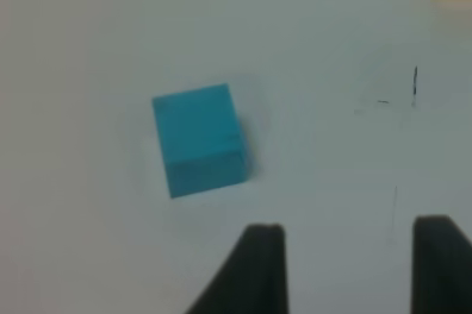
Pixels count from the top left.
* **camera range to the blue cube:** 0.360 m.
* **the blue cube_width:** 0.041 m.
